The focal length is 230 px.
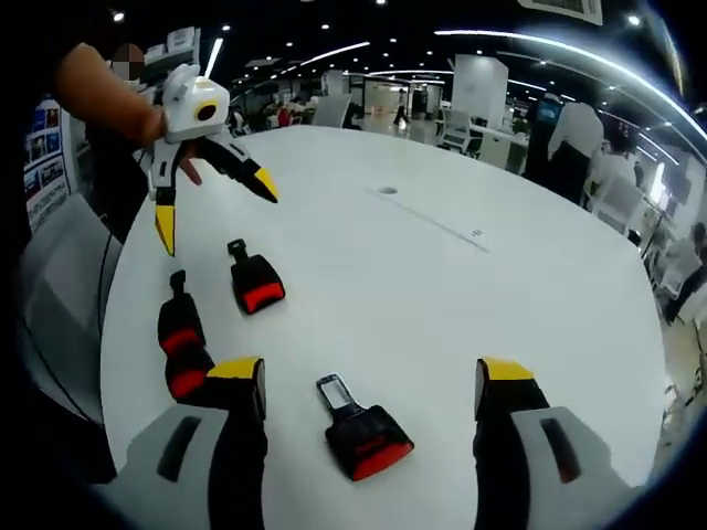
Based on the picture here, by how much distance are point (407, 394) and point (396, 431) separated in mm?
49

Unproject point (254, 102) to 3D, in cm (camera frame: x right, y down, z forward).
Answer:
(-247.4, -373.6, 417.1)

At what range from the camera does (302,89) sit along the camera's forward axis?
4666mm

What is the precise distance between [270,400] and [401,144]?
1.02 meters

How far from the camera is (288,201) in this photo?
48.4 centimetres

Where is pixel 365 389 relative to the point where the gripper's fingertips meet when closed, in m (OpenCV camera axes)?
(0.001, 0.051, 0.057)

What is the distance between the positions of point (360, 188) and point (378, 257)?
0.878ft

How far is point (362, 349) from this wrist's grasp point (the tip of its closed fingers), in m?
0.09

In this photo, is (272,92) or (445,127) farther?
(272,92)

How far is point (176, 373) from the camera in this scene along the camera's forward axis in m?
0.14

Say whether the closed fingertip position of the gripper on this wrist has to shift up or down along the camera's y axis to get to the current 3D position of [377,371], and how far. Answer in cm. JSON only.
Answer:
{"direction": "down", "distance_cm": 4.0}

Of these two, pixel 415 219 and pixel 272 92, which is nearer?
pixel 415 219

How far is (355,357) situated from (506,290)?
0.23 meters

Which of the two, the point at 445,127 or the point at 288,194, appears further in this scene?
the point at 445,127

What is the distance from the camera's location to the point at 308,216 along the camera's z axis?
0.43m

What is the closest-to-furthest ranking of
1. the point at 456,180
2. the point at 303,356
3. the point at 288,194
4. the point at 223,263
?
the point at 303,356, the point at 223,263, the point at 288,194, the point at 456,180

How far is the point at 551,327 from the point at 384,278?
0.25 metres

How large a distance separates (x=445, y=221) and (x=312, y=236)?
0.830 ft

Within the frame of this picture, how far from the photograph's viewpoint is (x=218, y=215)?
440mm

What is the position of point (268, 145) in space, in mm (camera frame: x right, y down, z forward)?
(-428, -545, 951)

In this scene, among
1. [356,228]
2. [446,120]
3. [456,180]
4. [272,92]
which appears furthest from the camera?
[272,92]

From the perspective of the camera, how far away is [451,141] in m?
2.52

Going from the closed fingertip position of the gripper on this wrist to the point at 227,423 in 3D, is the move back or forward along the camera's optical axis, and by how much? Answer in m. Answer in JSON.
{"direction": "back", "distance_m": 0.073}

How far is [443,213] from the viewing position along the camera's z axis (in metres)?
0.45

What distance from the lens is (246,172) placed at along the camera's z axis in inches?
8.84

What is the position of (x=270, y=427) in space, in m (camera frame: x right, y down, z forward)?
(-0.074, 0.138, 0.145)

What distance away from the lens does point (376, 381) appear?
18.9 cm
